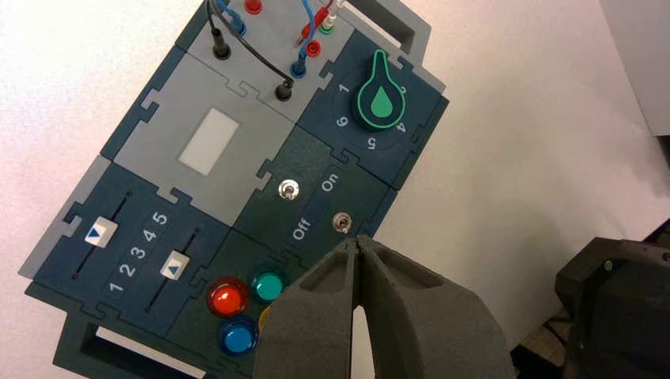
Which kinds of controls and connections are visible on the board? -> Buttons, sliders, toggle switches, a rotary knob and plugged cables
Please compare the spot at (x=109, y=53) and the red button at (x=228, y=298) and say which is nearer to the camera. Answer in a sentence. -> The nearer to the camera, of the spot at (x=109, y=53) and the red button at (x=228, y=298), is the red button at (x=228, y=298).
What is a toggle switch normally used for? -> Turning something on or off
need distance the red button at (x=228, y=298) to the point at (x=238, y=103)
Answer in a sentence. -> Between the red button at (x=228, y=298) and the point at (x=238, y=103), the distance is 0.153 m.
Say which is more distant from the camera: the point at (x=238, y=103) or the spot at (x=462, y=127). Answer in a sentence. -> Looking at the point at (x=238, y=103) and the spot at (x=462, y=127), the one further back is the spot at (x=462, y=127).
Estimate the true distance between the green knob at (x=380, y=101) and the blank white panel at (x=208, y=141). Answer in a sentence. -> Measured point to point, the green knob at (x=380, y=101) and the blank white panel at (x=208, y=141) are 0.139 m apart.
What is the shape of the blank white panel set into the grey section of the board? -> The blank white panel is rectangular.
